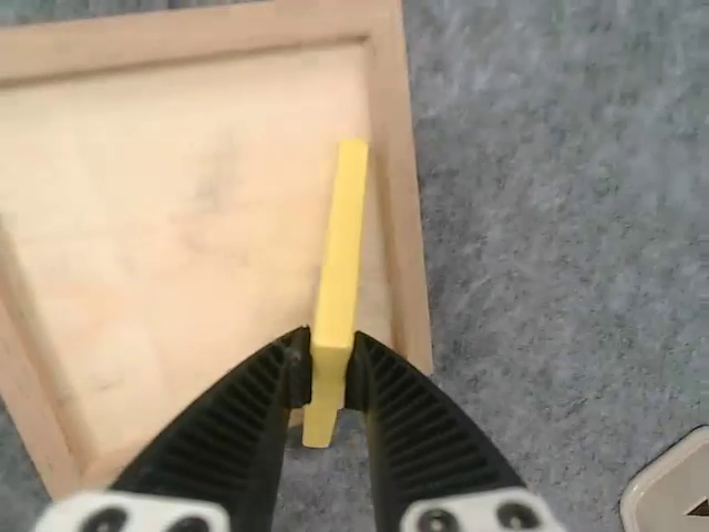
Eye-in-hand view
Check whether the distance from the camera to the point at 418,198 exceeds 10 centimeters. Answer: Yes.
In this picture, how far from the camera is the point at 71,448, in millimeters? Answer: Around 147 millimeters.
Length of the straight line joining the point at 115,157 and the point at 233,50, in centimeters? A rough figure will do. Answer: Roughly 4 centimeters.
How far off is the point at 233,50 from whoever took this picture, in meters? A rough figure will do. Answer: Somewhere near 0.13 meters.
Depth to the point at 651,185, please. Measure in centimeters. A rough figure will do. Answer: About 22 centimeters from the camera.
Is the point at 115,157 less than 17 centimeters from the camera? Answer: Yes.
